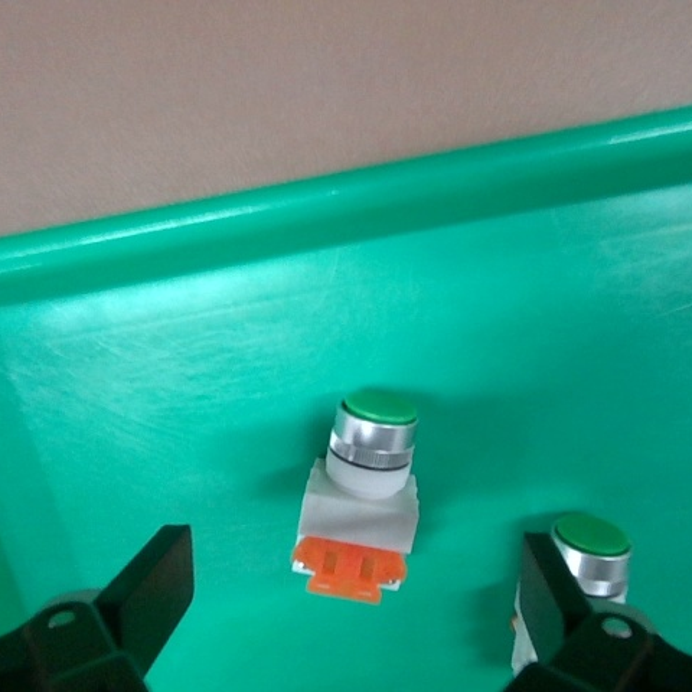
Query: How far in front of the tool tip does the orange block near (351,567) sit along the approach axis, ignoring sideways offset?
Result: 1.1 cm.
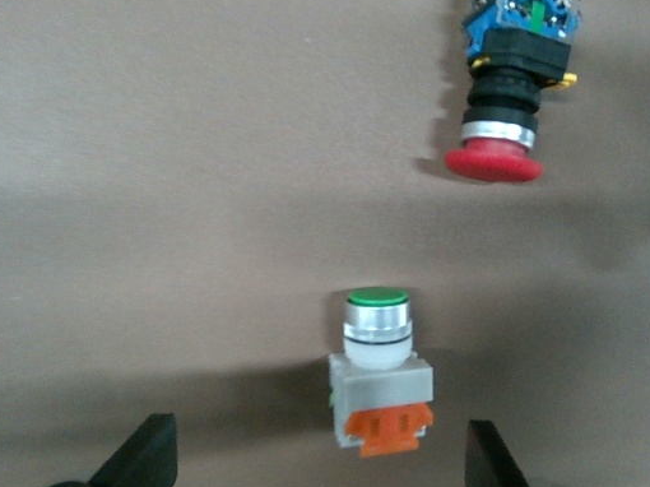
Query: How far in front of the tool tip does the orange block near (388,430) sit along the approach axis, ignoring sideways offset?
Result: 2.9 cm.
